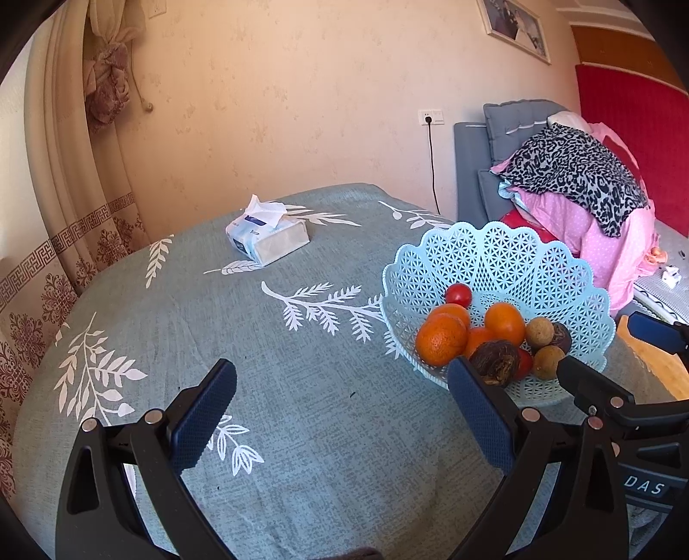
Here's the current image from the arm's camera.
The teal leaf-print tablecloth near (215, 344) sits 26.2 cm from the camera.
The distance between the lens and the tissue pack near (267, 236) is 36.7 cm.
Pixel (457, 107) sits 121.8 cm from the camera.
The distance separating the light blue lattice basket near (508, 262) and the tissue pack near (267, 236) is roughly 31.7 cm.
